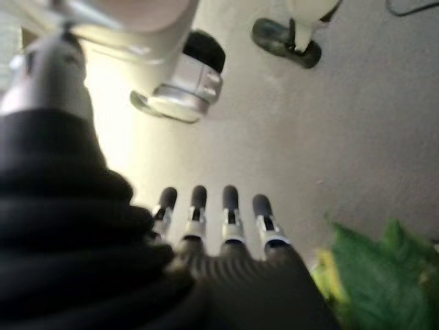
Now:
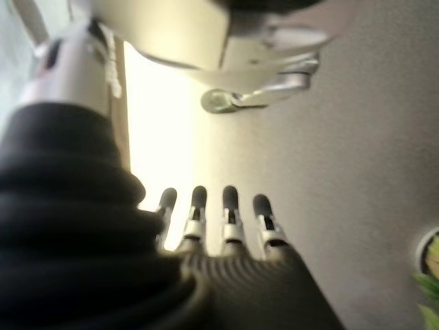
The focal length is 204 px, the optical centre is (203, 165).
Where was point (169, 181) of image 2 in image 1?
hidden
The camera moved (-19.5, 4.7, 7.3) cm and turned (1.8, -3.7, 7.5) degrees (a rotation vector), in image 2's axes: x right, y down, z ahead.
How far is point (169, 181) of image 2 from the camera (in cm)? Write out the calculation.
In image 1: hidden, so can't triangulate
Depth by eye: about 68.5 cm
